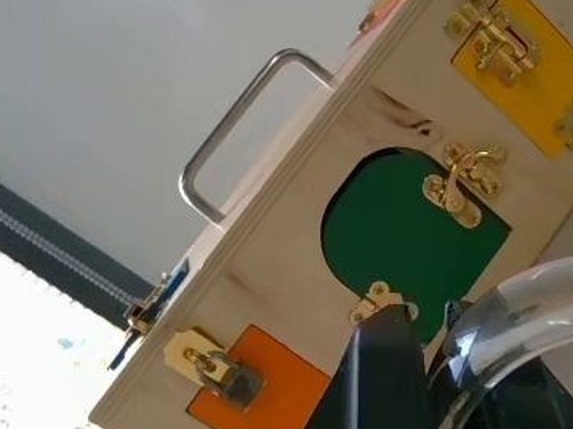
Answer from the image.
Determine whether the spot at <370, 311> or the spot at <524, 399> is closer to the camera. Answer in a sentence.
In the comparison between the spot at <370, 311> and the spot at <524, 399>, the closer to the camera is the spot at <524, 399>.
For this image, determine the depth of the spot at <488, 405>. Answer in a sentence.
In this image, the depth of the spot at <488, 405> is roughly 66 millimeters.
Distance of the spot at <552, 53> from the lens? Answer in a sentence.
Along the camera's viewing axis, the spot at <552, 53> is 279 millimeters out.
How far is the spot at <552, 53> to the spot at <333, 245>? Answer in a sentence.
The spot at <333, 245> lies at a distance from the spot at <552, 53> of about 133 millimeters.
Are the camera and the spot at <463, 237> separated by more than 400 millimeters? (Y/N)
N
